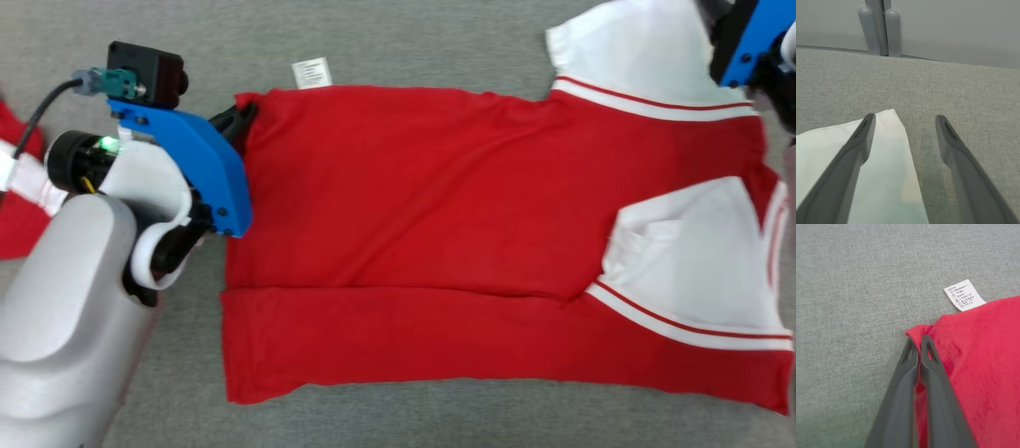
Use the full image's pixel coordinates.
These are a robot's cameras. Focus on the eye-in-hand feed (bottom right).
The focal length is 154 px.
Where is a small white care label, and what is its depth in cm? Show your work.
Pixel: (964, 295)
Edges: (955, 284), (973, 308)
Span in pixels = √((973 − 955)² + (308 − 284)²) = 30 px
Actual span ≈ 2.6 cm
Depth = focal length × actual span ÷ span in pixels = 154 × 2.6 ÷ 30 = 13.3 cm
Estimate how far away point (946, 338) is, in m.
0.115
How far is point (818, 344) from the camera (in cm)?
10.5
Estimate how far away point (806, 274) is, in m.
0.122
